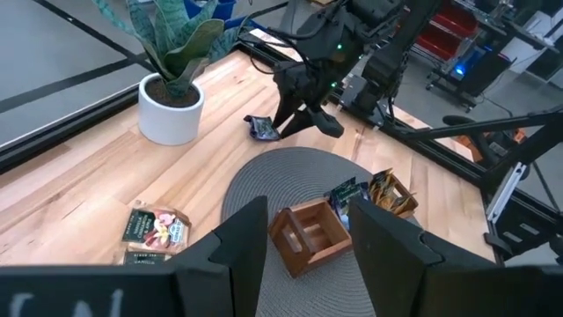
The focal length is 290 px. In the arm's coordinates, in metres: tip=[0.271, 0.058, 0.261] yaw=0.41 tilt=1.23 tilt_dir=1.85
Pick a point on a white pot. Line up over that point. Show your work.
White pot: pixel (169, 124)
Going straight down, the gripper lands: below the image
Offset right in the image ≈ -0.117 m
Offset up in the image ≈ 0.285 m
Image right, in the arm's axes = (cos(yaw), sin(yaw)) = (cos(0.41), sin(0.41)) = (0.917, 0.399)
Image up, in the arm's axes = (-sin(yaw), cos(yaw)) = (-0.399, 0.917)
Move = offset right × image right + offset up × image up = -0.117 × (0.917, 0.399) + 0.285 × (-0.399, 0.917) = (-0.221, 0.215) m
Target = tip + move = (0.271, 0.058) + (-0.221, 0.215) = (0.050, 0.273) m
Length of the move = √((-0.221)² + 0.215²) = 0.308 m
Lined up already (within 0.02 m)? 0.308 ≥ 0.02, so no
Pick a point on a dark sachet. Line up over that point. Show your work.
Dark sachet: pixel (262, 131)
Going straight down, the gripper lands: below the image
Offset right in the image ≈ 0.030 m
Offset up in the image ≈ 0.371 m
Image right, in the arm's axes = (cos(yaw), sin(yaw)) = (cos(0.41), sin(0.41)) = (0.917, 0.399)
Image up, in the arm's axes = (-sin(yaw), cos(yaw)) = (-0.399, 0.917)
Move = offset right × image right + offset up × image up = 0.030 × (0.917, 0.399) + 0.371 × (-0.399, 0.917) = (-0.121, 0.352) m
Target = tip + move = (0.271, 0.058) + (-0.121, 0.352) = (0.150, 0.410) m
Length of the move = √((-0.121)² + 0.352²) = 0.372 m
Lined up already (within 0.02 m)? 0.372 ≥ 0.02, so no
